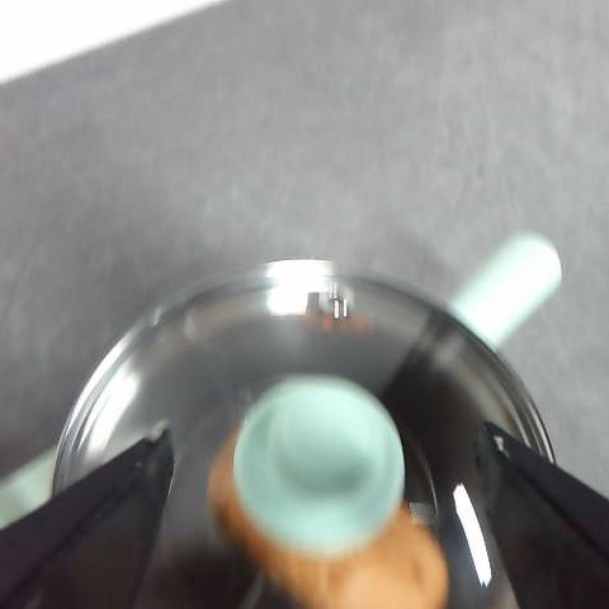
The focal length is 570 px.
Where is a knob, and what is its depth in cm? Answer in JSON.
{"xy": [319, 462], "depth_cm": 14.4}
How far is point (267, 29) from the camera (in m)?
0.515
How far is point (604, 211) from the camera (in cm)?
44.6
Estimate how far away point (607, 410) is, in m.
0.363
